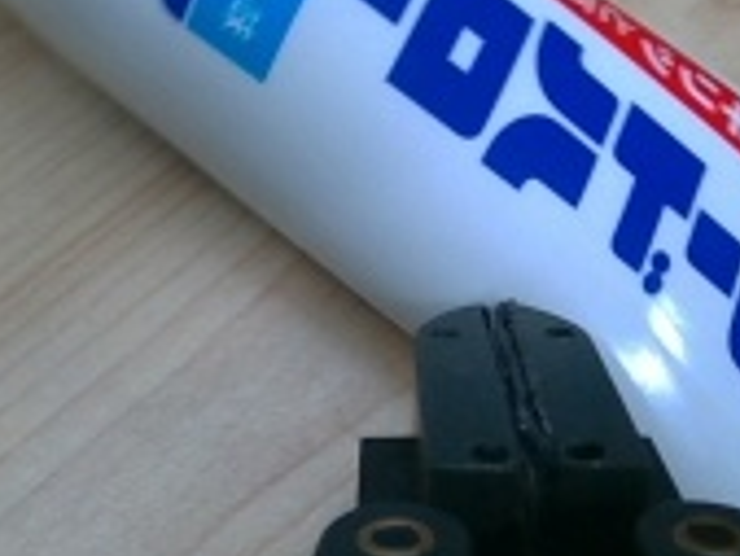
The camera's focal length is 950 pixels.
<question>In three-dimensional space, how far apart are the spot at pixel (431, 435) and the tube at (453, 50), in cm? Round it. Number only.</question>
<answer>5</answer>
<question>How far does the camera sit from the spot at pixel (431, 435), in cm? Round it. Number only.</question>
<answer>8</answer>
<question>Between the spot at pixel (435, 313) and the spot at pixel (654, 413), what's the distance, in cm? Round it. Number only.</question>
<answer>3</answer>
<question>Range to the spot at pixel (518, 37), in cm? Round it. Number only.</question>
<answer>11</answer>
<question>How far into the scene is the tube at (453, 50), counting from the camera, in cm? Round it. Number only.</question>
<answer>11</answer>
